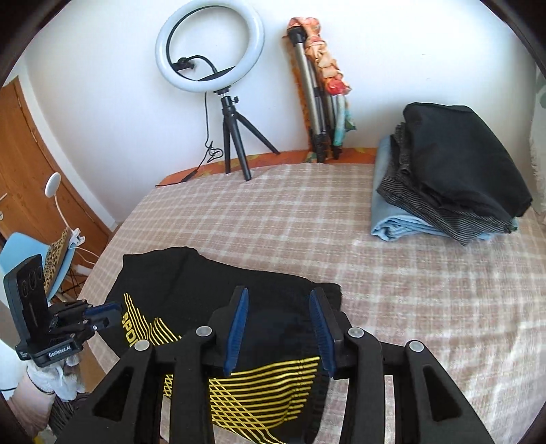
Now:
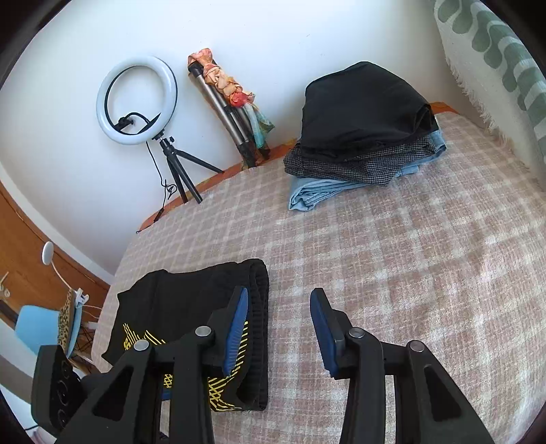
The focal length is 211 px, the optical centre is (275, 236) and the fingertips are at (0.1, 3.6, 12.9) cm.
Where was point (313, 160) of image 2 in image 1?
[416, 194]
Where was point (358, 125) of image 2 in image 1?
[472, 185]
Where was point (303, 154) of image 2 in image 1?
[409, 185]
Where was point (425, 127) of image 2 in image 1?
[520, 215]
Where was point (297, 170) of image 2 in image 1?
[391, 195]
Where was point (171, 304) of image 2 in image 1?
[202, 299]
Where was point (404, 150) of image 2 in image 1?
[491, 220]
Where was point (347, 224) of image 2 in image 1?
[426, 272]
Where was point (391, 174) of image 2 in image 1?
[473, 236]
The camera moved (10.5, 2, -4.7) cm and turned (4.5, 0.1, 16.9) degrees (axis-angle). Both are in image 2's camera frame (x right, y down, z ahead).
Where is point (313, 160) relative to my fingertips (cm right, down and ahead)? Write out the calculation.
Match in image 1: (416, 194)
Lens distortion: too large to triangulate
Depth by eye: about 27.8 cm
Right of the camera: about 5.4 cm
Down from the camera: about -10.7 cm
From the fingertips = (right, down, depth) - fingertips = (5.4, -10.7, 27.8) - (0.1, 3.6, 12.9) = (5.3, -14.3, 14.9) cm
Is that point where the fingertips would close? no
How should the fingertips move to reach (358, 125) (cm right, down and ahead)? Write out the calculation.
Match in image 1: (472, 185)
Lens distortion: too large to triangulate
Depth by eye: about 20.4 cm
Right of the camera: about 9.5 cm
Down from the camera: about -12.7 cm
From the fingertips = (right, down, depth) - fingertips = (9.5, -12.7, 20.4) - (0.1, 3.6, 12.9) = (9.4, -16.3, 7.5) cm
Is that point where the fingertips would close? no
